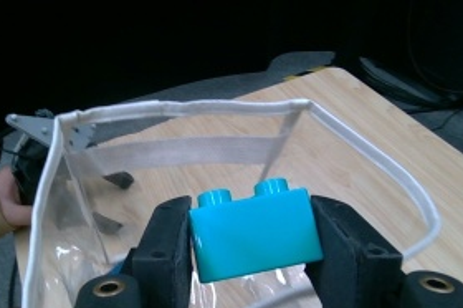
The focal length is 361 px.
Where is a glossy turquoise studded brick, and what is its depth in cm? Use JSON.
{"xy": [253, 232], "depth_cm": 9.1}
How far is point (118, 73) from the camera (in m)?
1.385
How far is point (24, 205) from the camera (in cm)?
41.5
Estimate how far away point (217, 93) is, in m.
1.563
